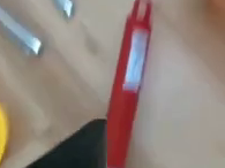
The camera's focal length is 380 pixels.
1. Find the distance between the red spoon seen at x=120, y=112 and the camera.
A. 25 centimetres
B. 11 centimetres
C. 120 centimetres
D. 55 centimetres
A
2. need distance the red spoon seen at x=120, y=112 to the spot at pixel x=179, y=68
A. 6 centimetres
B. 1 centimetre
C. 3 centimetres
A
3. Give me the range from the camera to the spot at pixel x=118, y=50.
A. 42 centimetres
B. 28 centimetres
B
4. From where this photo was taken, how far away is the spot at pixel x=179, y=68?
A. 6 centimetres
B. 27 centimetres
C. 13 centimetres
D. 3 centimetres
B
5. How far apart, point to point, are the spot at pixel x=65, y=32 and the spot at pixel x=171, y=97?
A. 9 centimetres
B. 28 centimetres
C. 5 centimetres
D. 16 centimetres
A
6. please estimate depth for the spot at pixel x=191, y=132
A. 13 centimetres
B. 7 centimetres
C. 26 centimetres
C
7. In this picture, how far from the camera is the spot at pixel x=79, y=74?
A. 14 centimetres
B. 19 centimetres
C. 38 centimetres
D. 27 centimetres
D
